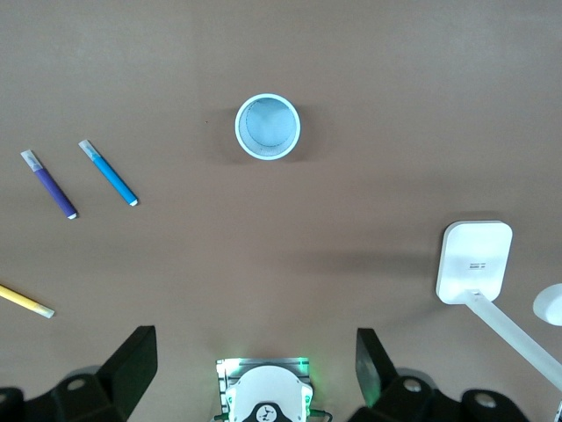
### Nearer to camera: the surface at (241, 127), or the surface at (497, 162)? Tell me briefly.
Looks like the surface at (241, 127).

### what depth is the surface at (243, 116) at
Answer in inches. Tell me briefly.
Looks like 19.9 inches.

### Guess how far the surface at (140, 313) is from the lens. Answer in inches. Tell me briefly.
About 26.8 inches from the camera.

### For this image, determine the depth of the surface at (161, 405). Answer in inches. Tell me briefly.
About 29.9 inches from the camera.

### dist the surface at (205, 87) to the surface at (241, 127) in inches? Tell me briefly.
Around 4.5 inches, point to point.

